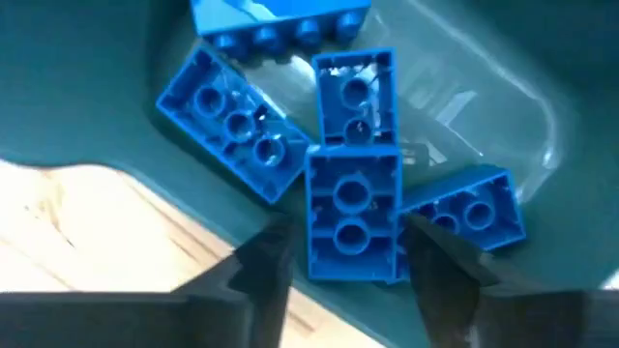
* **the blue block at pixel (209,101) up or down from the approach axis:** up
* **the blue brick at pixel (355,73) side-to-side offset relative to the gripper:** right: 0.3 inches
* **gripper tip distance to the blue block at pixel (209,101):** 3.2 inches
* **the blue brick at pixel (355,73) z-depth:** 5.2 inches
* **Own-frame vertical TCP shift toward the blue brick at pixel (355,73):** up
